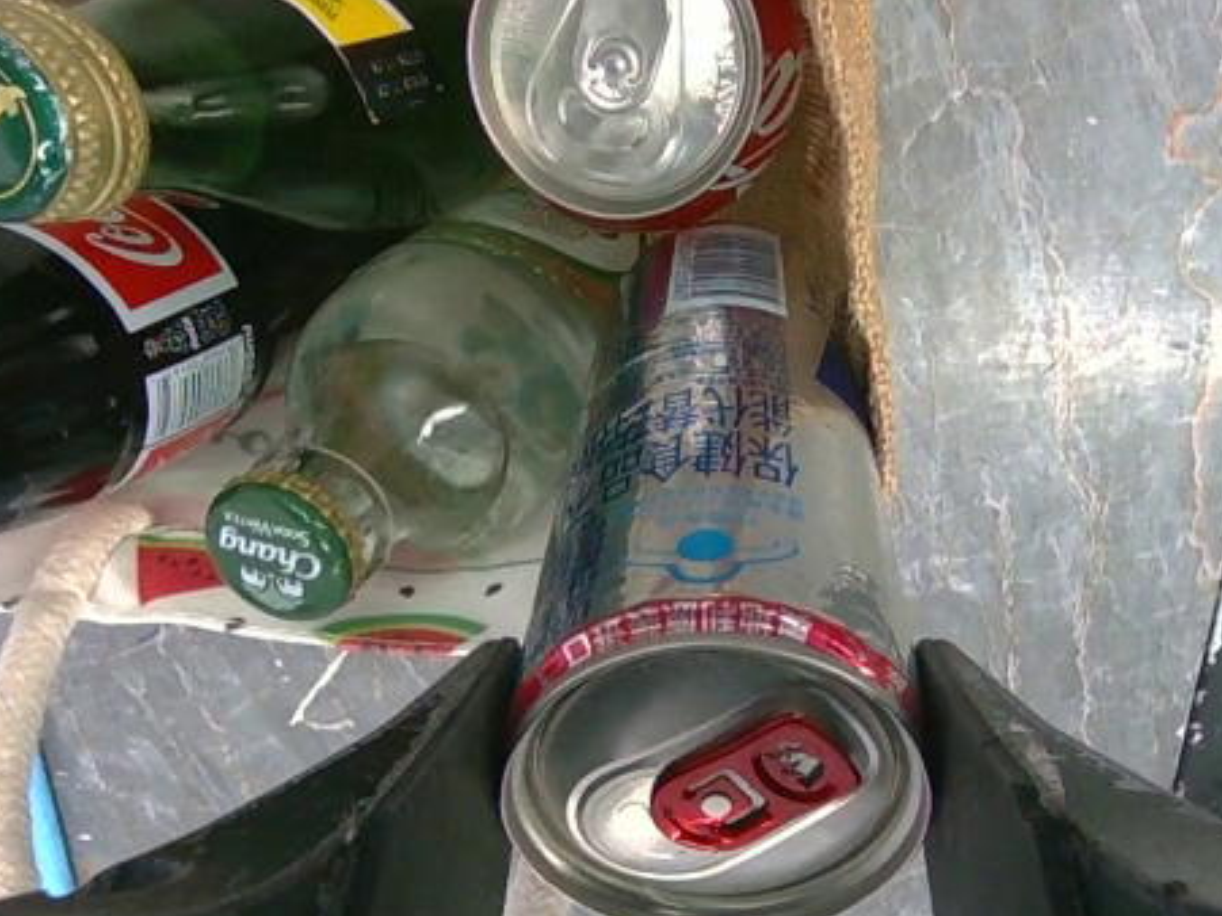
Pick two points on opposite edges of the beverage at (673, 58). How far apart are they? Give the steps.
True span ≈ 5.9 cm
Endpoints: (476, 13), (798, 87)
Span in pixels = √((798 - 476)² + (87 - 13)²) = 330 px
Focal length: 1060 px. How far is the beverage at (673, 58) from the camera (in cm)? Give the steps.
Distance from the camera = focal length × true span / span in pixels = 1060 × 5.9 / 330 = 19.0 cm
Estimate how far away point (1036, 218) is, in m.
0.304
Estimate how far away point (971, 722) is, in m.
0.109
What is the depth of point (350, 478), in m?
0.170
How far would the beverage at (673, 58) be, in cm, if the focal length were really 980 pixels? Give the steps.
Distance from the camera = focal length × true span / span in pixels = 980 × 5.9 / 330 = 17.5 cm
